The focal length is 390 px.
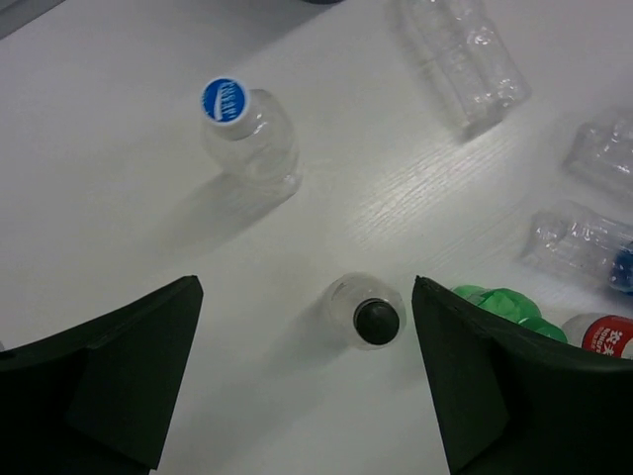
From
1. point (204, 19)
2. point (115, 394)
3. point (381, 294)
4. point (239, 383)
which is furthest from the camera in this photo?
point (204, 19)

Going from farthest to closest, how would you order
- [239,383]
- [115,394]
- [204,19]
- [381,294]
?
[204,19] > [239,383] > [381,294] > [115,394]

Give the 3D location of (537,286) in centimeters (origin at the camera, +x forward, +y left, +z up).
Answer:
(40.9, -23.1, -5.2)

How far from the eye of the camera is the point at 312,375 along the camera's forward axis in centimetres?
40.6

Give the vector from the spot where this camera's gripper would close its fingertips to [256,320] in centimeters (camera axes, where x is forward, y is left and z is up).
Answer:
(26.2, 6.1, -6.9)

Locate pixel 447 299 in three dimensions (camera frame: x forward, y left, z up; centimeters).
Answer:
(11.5, -3.8, -1.8)

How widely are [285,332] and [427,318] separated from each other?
30.0 centimetres

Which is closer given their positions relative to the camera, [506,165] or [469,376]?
[469,376]

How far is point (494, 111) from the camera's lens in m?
0.42

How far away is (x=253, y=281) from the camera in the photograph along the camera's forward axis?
0.41 m

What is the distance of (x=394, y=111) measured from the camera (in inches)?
16.77

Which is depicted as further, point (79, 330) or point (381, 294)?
point (381, 294)

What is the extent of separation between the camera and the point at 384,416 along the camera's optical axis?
1.319 feet

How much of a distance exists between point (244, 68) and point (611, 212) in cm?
43.1

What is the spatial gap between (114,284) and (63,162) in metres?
0.15

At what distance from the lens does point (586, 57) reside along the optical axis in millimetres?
427

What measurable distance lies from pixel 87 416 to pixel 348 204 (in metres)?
0.36

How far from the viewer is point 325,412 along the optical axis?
403 millimetres

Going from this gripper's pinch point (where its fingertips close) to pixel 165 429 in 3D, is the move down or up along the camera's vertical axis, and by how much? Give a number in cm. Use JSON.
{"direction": "down", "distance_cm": 4.0}

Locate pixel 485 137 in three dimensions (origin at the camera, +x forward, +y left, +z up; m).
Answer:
(0.422, -0.181, 0.110)

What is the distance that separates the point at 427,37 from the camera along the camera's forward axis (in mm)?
430

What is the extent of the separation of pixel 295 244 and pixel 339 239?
4.8cm

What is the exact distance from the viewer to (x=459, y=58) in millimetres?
427

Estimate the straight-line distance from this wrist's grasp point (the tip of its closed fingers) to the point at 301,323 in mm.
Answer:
271

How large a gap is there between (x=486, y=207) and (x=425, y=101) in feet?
0.44

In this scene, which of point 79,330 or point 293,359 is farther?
point 293,359

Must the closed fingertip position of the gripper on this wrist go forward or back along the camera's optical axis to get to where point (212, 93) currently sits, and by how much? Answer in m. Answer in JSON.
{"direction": "forward", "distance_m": 0.064}
